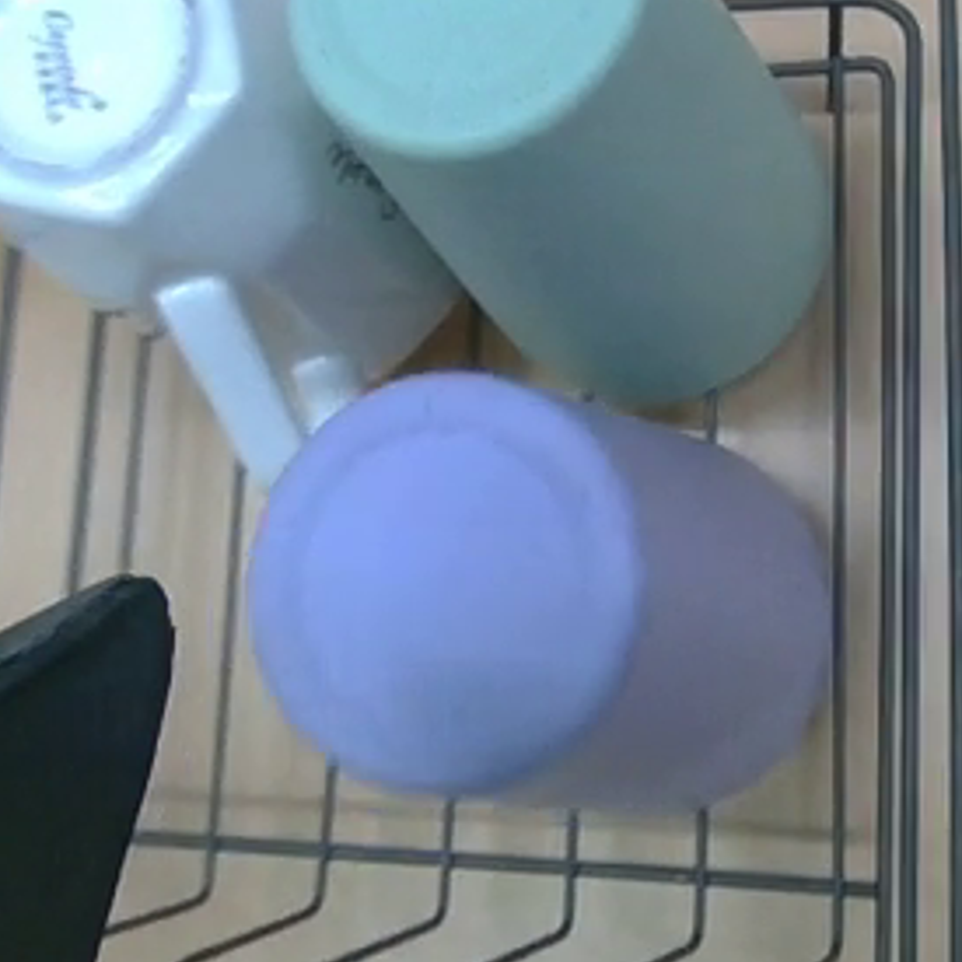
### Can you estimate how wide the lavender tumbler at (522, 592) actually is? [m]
About 0.057 metres.

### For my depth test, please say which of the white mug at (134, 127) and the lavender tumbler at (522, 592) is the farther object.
The white mug.

